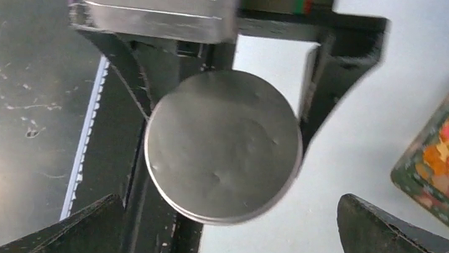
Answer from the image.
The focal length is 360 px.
fingertips to the round silver metal disc at pixel <223, 136> - 4.9 centimetres
